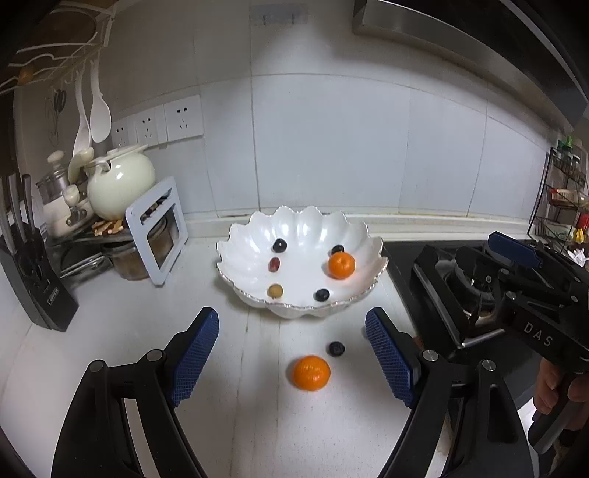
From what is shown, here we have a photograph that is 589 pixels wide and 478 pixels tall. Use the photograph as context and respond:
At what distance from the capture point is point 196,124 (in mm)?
390

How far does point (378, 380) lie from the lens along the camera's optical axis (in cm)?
24.0

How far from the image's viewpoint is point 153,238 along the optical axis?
0.38 meters

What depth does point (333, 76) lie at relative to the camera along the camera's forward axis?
34.5 centimetres

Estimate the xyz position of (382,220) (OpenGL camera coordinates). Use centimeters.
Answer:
(22.0, 7.3, -51.9)

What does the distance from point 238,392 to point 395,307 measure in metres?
0.27

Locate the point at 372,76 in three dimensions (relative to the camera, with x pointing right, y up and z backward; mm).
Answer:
(163, 352, -338)

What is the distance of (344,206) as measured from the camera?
51.5 centimetres

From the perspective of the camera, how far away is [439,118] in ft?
1.23

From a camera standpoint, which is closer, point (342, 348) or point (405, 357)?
point (405, 357)

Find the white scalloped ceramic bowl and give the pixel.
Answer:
[236, 279]

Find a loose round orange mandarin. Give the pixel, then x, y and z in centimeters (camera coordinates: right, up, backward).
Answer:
[311,372], at (2.2, -13.8, -22.7)

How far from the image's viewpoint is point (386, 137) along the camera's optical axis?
0.42 meters

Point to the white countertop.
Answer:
(110,331)

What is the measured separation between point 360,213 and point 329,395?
1.357ft

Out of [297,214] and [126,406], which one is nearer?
[126,406]

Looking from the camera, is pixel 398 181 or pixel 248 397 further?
pixel 398 181

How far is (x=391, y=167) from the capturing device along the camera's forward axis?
1.496ft

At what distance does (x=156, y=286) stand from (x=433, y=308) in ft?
1.69

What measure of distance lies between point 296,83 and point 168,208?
0.36 metres

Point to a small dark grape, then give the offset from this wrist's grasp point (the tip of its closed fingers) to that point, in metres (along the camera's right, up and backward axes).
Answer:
(336, 348), offset (0.059, -0.095, -0.144)
